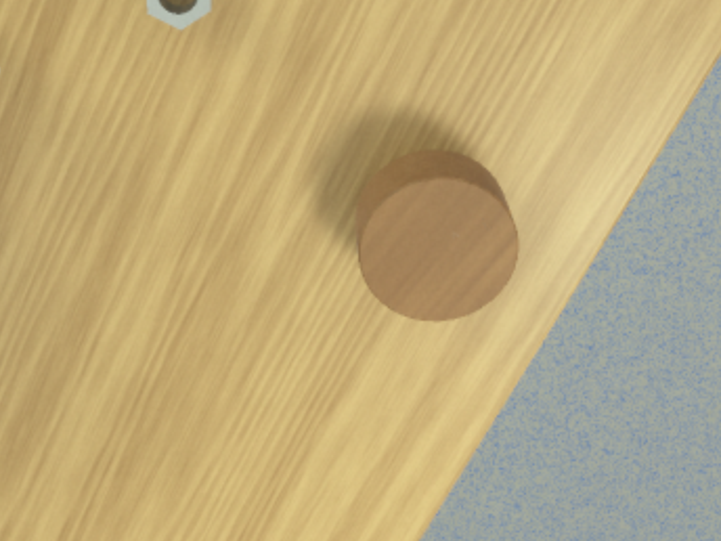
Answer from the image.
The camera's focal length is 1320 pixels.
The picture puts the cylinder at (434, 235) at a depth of 0.417m.
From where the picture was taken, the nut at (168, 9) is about 0.397m away.
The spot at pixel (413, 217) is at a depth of 0.414m.
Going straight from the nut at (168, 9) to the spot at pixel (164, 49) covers 0.017m.
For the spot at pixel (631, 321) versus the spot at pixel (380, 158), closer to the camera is the spot at pixel (380, 158).
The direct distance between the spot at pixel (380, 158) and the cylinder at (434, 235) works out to 0.034m.
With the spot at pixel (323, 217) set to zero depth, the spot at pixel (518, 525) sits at 0.931m.
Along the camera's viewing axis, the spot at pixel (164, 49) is 0.411m out.
